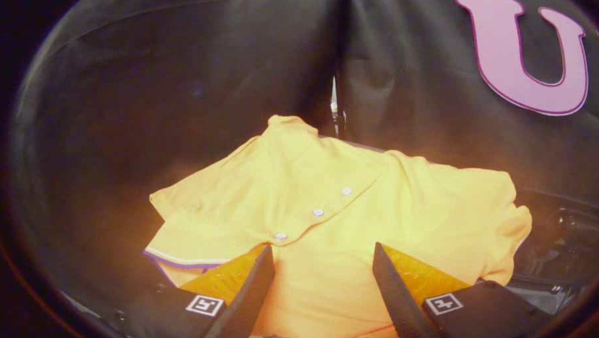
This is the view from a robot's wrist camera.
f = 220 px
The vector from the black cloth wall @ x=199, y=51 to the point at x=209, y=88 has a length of 3 inches.
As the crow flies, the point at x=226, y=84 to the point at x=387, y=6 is 15 inches.
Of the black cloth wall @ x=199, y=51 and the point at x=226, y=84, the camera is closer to the black cloth wall @ x=199, y=51.
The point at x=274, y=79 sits 15 inches from the camera.
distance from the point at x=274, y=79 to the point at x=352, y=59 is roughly 7 inches
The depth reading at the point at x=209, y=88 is 13 inches.
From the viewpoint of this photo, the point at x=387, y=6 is 12 inches away.
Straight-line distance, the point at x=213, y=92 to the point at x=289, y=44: 7 inches.
